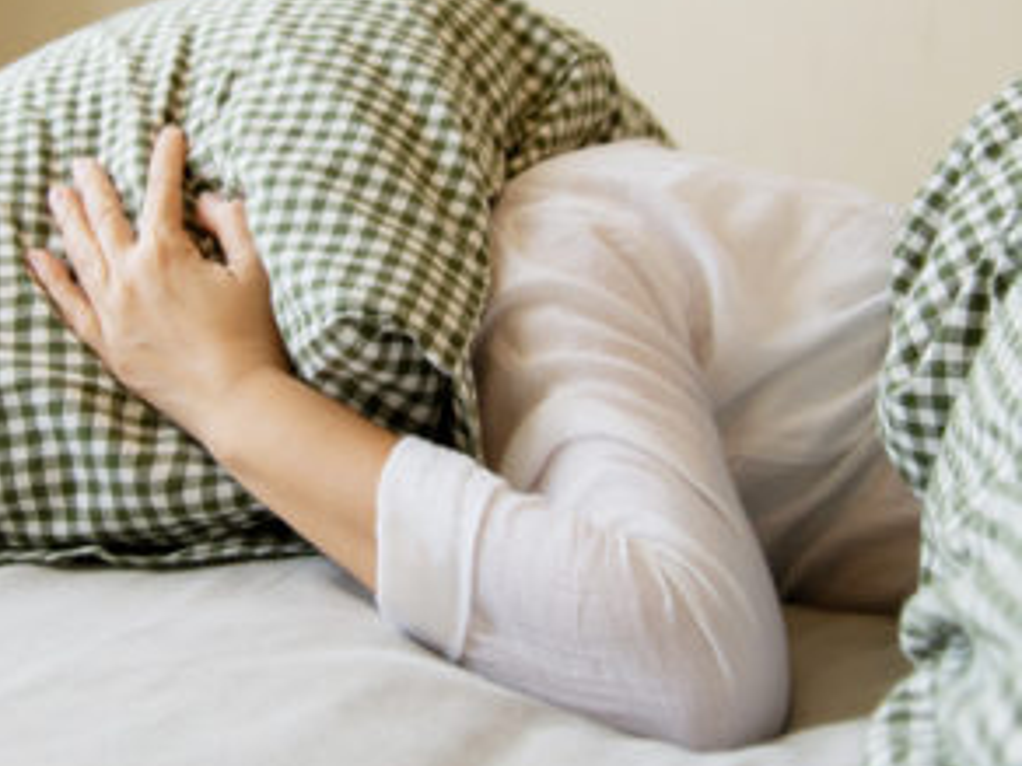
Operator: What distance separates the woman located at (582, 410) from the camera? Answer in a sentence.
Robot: It's 150 cm away.
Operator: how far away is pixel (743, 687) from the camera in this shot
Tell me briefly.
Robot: Maybe 140 cm.
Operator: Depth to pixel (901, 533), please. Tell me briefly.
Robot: Somewhere near 160 cm.
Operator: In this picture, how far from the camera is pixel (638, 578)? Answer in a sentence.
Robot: The depth is 141 cm.
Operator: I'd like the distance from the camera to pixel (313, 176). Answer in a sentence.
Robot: Its depth is about 157 cm.
